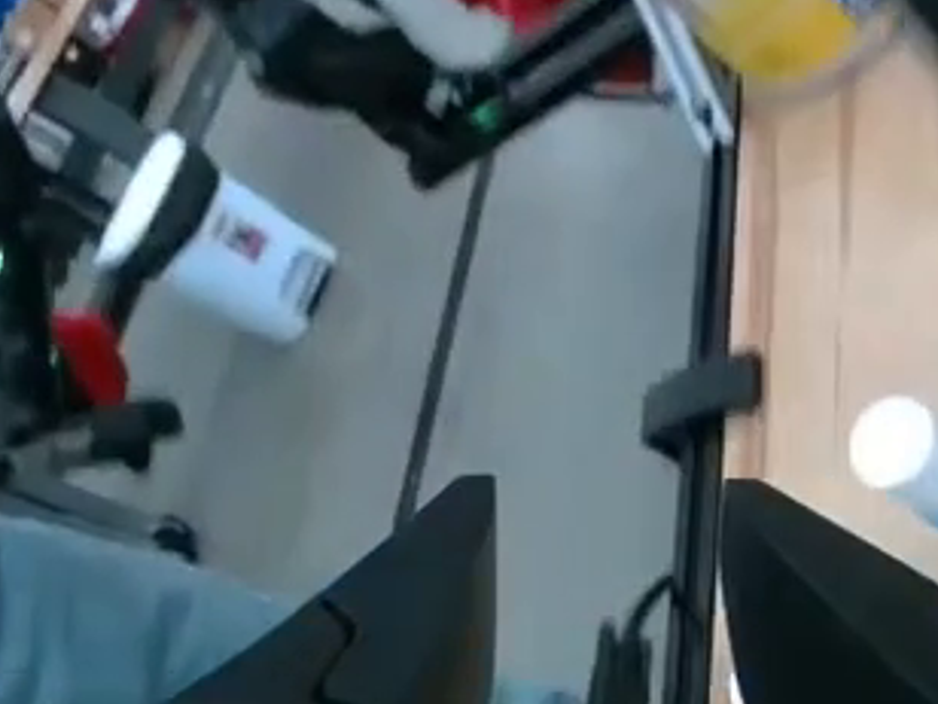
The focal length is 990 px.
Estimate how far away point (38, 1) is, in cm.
301.3
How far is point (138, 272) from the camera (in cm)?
259.7
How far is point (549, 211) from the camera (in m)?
2.21
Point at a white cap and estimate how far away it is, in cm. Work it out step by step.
Location: (912, 452)
Edge pixels: (895, 494), (934, 417)
Span in pixels = √((934 − 895)² + (494 − 417)²) = 86 px
Actual span ≈ 2.0 cm
Depth = focal length × actual span / span in pixels = 990 × 2.0 / 86 = 23.0 cm
